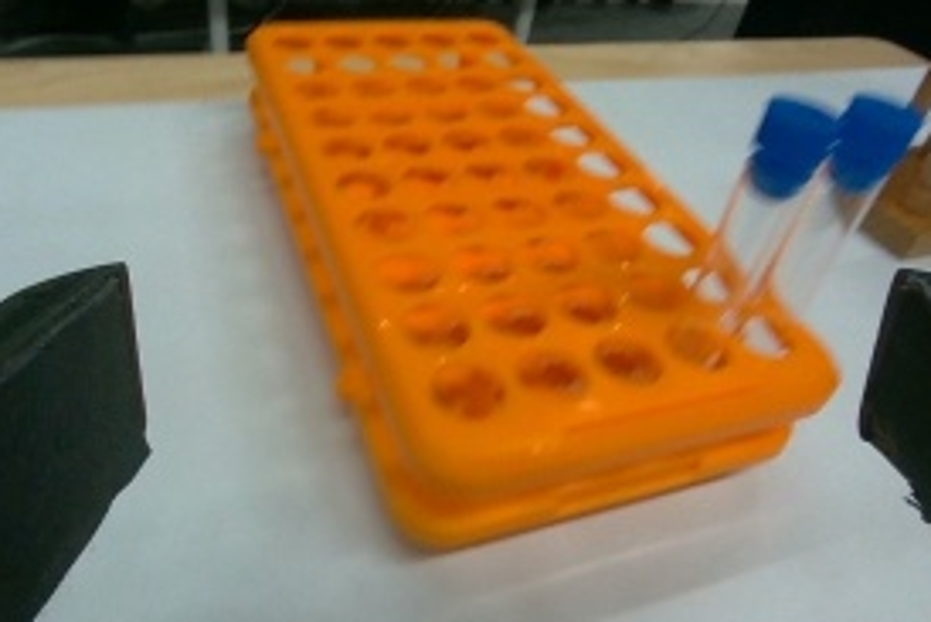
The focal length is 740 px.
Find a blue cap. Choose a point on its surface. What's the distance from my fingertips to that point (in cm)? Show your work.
Where the fingertips would meet: at (494, 315), depth: about 11.4 cm
Blue cap: at (878, 124), depth: about 16.3 cm
Forward = object depth - fingertip depth = 16.3 - 11.4 = 4.9 cm
Right of the fingertips: about 9.0 cm
Down from the fingertips: about -3.9 cm
Distance = sqrt(forward^2 + right^2 + down^2) = sqrt(4.9^2 + 9.0^2 + (-3.9)^2) = 11.0 cm
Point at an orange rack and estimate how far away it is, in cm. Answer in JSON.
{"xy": [497, 243], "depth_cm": 22.5}
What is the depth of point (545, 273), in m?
0.216
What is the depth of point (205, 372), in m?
0.233
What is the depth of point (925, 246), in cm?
33.7
